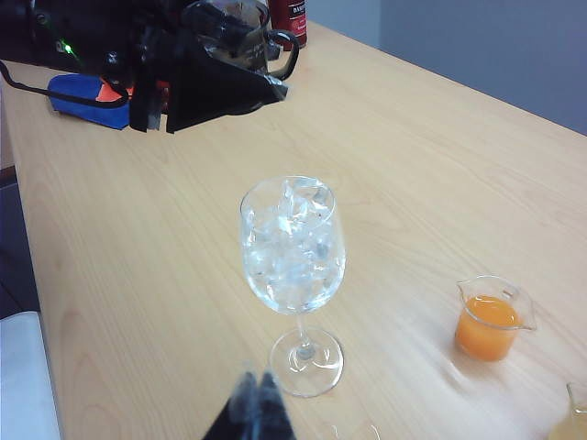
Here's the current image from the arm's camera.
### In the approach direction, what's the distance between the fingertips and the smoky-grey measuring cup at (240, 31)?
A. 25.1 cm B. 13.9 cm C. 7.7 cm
A

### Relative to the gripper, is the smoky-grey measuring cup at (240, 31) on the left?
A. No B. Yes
B

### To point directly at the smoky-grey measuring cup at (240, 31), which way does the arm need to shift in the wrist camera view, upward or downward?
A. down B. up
B

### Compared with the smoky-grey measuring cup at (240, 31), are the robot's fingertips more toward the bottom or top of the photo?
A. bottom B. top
A

